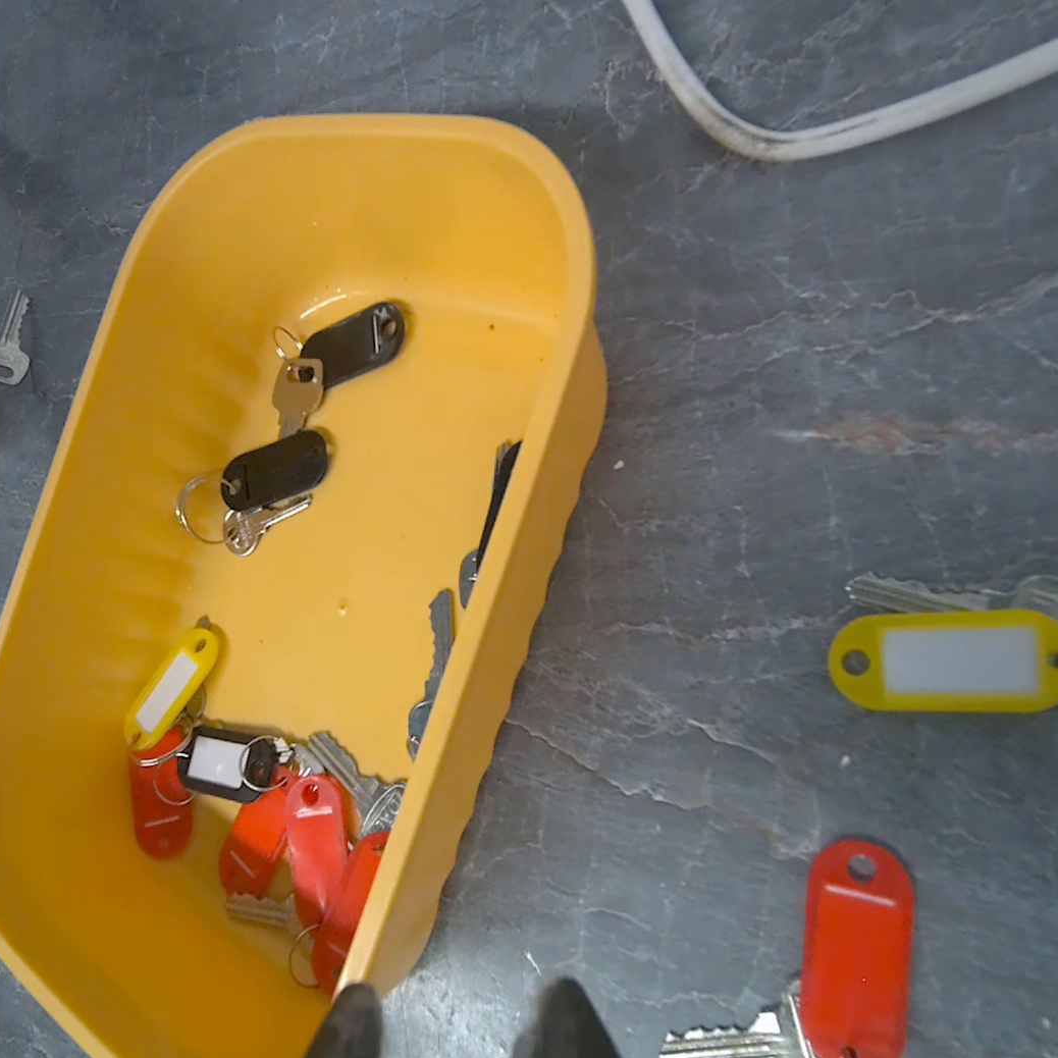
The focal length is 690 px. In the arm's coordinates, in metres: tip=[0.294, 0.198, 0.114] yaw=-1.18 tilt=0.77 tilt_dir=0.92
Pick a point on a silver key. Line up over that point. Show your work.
Silver key: at (6, 363)
Where the gripper would land: (633, 872)
Gap right in the image: about -0.316 m
Gap up in the image: about 0.213 m
Image right, in the arm's axes = (cos(yaw), sin(yaw)) = (cos(-1.18), sin(-1.18)) = (0.381, -0.925)
Image up, in the arm's axes = (-sin(yaw), cos(yaw)) = (0.925, 0.381)
Move = gap right * image right + gap up * image up = -0.316 * (0.381, -0.925) + 0.213 * (0.925, 0.381) = (0.077, 0.373) m
Goal = tip + move = (0.294, 0.198) + (0.077, 0.373) = (0.371, 0.571) m
Length of the move = sqrt(0.077^2 + 0.373^2) = 0.381 m
Lined up before the move (within 0.02 m)? 0.381 >= 0.02, so no
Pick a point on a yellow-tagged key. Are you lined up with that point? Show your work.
Yellow-tagged key: at (951, 659)
Where the gripper would land: (633, 872)
Gap right in the image: about 0.077 m
Gap up in the image: about 0.051 m
Image right, in the arm's axes = (cos(yaw), sin(yaw)) = (cos(-1.18), sin(-1.18)) = (0.381, -0.925)
Image up, in the arm's axes = (-sin(yaw), cos(yaw)) = (0.925, 0.381)
Move = gap right * image right + gap up * image up = 0.077 * (0.381, -0.925) + 0.051 * (0.925, 0.381) = (0.077, -0.052) m
Goal = tip + move = (0.294, 0.198) + (0.077, -0.052) = (0.371, 0.146) m
Length of the move = sqrt(0.077^2 + (-0.052)^2) = 0.093 m
Lined up (within 0.02 m)? 0.093 >= 0.02, so no
